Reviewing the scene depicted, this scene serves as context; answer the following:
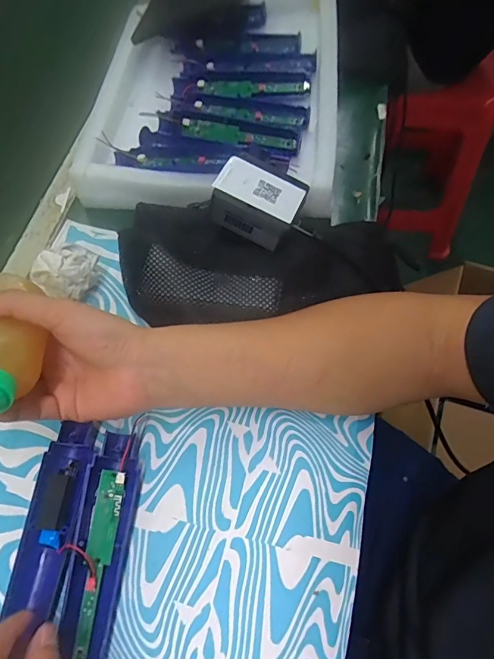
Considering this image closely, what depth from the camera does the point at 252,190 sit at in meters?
0.412

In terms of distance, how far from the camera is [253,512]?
1.141 ft

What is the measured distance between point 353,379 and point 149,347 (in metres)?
0.163

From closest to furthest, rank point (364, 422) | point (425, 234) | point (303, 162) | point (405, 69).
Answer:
point (364, 422) → point (303, 162) → point (405, 69) → point (425, 234)

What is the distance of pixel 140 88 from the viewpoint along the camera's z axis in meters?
0.575

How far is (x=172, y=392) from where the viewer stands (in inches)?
13.12

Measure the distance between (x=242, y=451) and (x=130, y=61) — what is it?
1.697 feet

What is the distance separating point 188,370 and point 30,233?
0.990ft

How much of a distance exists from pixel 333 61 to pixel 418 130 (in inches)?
29.49

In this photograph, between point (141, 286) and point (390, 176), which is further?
point (390, 176)

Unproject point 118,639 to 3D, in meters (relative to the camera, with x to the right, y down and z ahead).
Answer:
(-0.092, 0.224, 0.309)

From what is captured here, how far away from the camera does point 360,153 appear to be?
0.542 metres

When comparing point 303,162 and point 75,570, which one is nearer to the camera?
point 75,570

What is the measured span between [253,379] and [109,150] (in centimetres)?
33.8

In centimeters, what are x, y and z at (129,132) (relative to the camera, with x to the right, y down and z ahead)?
(-13.4, -22.5, 52.0)

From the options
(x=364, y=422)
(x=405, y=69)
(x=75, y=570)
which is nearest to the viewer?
(x=75, y=570)

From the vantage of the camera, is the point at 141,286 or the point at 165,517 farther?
the point at 141,286

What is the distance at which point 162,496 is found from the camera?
359mm

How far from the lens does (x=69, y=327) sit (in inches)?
12.62

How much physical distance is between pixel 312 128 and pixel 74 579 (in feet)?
1.687

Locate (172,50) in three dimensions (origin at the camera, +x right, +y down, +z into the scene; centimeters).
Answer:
(-10.1, -37.9, 61.9)

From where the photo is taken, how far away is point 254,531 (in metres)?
0.340

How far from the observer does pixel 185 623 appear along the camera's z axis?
31.4cm
